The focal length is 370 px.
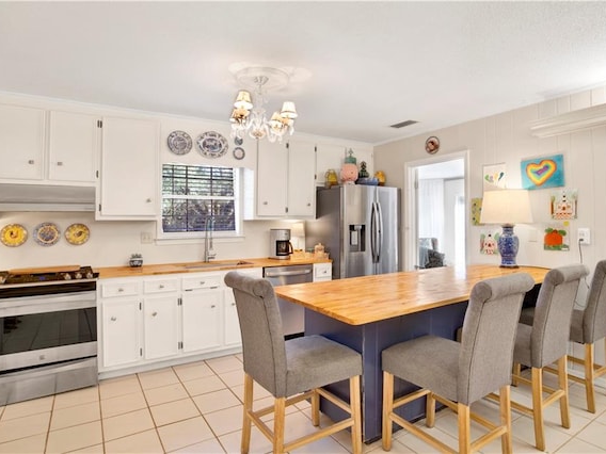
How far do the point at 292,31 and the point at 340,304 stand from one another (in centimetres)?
153

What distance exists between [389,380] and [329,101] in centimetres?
235

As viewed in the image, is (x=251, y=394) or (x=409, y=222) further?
(x=409, y=222)

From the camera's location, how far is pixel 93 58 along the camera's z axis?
7.84 ft

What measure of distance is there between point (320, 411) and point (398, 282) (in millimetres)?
1006

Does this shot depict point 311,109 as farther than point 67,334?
Yes

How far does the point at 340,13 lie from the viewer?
6.24ft

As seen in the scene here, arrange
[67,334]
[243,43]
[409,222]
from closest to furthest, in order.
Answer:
[243,43], [67,334], [409,222]

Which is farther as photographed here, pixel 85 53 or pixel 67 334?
pixel 67 334

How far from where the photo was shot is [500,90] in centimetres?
306

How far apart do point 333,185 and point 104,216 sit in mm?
2584

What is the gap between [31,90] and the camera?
9.60 feet

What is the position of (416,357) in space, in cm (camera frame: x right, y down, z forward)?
(59, 68, 191)

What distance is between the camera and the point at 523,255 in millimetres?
3452

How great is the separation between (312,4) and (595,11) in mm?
1468

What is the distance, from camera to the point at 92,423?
2.39 metres

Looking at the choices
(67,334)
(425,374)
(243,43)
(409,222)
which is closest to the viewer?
(425,374)

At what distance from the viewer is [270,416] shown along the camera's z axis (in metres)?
2.52

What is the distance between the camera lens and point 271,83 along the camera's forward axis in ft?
9.02

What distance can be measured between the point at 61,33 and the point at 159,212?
1.79 metres

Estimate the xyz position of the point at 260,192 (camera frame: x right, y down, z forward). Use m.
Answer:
(-0.47, -0.39, 4.11)

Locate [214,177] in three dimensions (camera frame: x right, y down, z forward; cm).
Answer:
(-101, -57, 419)

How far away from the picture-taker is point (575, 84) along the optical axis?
2948mm
